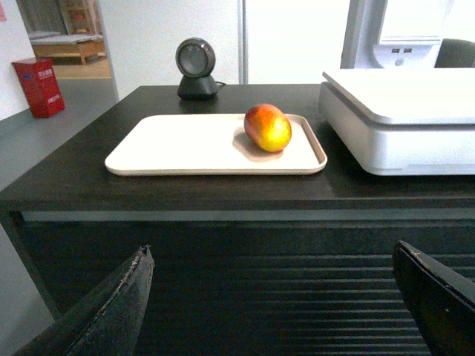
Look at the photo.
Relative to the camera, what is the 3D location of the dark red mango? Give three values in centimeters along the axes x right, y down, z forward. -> 3.3, -7.9, 41.8
